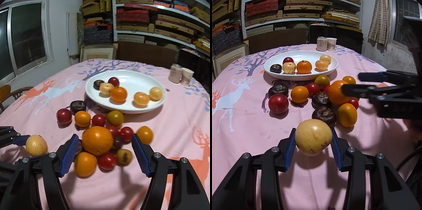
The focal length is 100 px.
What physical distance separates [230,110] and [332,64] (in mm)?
349

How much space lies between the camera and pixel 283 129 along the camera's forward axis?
0.523 ft

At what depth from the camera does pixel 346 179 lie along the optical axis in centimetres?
10.1

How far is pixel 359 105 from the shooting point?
212mm

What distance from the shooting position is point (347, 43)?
137.4 centimetres

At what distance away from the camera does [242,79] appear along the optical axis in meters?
0.276

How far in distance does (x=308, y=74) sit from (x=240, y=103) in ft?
0.601

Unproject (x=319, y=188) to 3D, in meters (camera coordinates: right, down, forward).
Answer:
(0.005, 0.104, 0.092)

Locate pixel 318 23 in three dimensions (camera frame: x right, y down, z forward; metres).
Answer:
(0.029, -1.232, 1.137)

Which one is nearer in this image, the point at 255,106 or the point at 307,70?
the point at 255,106

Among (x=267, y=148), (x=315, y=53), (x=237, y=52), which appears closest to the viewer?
(x=267, y=148)

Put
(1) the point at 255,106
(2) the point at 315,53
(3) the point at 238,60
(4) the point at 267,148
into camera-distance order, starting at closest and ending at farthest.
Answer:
(4) the point at 267,148, (1) the point at 255,106, (2) the point at 315,53, (3) the point at 238,60

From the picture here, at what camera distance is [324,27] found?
1.098 m

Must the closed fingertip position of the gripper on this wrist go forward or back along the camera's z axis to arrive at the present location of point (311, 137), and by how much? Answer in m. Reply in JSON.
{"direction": "back", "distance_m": 0.041}

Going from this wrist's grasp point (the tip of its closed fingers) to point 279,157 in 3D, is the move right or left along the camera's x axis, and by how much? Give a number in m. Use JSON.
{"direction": "left", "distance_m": 0.025}

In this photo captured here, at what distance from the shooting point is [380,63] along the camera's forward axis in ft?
4.400

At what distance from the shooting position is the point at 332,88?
0.167 metres

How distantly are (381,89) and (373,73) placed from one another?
0.285 ft

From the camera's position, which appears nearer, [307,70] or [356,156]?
[356,156]

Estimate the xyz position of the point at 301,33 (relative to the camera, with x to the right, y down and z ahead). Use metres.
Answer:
(-0.212, -1.021, 1.134)

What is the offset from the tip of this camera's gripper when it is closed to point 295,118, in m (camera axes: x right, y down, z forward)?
(-0.034, -0.012, 0.051)

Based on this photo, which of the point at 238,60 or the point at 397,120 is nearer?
the point at 397,120

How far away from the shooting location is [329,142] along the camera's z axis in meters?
0.096

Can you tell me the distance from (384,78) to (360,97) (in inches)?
3.42

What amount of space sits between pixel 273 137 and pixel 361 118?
16.8 cm

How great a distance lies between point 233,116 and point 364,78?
28.9cm

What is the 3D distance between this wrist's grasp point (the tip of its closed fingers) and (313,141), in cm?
4.2
